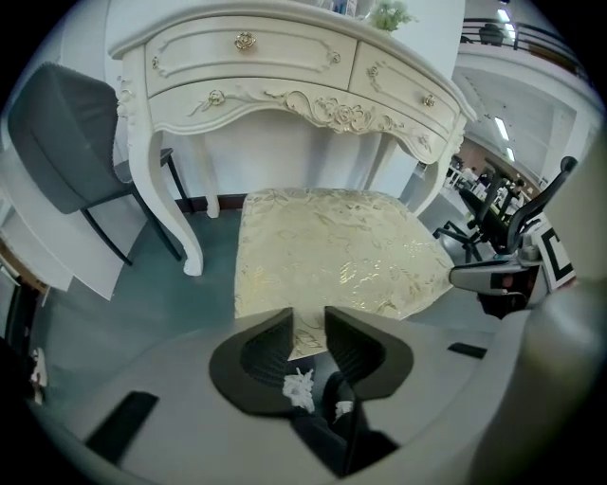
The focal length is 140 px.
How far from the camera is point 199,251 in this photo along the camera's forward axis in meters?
0.47

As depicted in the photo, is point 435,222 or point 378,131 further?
point 435,222

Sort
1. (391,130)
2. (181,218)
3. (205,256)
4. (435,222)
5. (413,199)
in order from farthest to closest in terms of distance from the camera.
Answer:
1. (435,222)
2. (205,256)
3. (413,199)
4. (181,218)
5. (391,130)

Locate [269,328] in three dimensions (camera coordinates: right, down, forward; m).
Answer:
(-0.021, 0.052, 0.076)

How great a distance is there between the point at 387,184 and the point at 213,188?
1.12 m

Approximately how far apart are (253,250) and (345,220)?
4.75 inches

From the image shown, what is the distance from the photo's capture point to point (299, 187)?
2.677 ft

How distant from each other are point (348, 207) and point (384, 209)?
7.4 cm

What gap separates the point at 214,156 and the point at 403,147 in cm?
76.2

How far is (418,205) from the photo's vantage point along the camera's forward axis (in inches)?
19.48

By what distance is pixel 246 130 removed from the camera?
51.6 cm

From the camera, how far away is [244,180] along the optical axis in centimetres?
70.4

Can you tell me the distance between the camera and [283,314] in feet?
0.32

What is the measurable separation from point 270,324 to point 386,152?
0.87m

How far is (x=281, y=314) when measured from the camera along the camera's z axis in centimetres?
9.6

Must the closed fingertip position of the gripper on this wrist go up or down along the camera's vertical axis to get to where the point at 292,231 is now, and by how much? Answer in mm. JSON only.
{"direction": "up", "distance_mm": 63}

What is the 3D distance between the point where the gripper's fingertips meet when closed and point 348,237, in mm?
96

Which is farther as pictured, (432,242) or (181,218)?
(181,218)

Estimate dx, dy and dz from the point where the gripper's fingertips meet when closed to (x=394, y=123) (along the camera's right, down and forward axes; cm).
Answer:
(20.4, -33.3, 14.3)

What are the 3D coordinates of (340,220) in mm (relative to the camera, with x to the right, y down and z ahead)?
(45, -26, 182)

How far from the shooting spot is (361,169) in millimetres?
805

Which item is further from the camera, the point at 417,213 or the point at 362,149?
the point at 362,149

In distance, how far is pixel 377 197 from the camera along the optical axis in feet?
0.81

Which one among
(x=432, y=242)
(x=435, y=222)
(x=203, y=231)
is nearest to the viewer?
(x=432, y=242)

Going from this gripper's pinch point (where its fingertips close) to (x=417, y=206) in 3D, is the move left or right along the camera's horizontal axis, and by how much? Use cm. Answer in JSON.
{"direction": "right", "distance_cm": 46.0}

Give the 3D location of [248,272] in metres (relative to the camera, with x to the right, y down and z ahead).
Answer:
(-0.057, 0.032, 0.137)

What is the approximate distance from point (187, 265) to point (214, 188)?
42.3cm
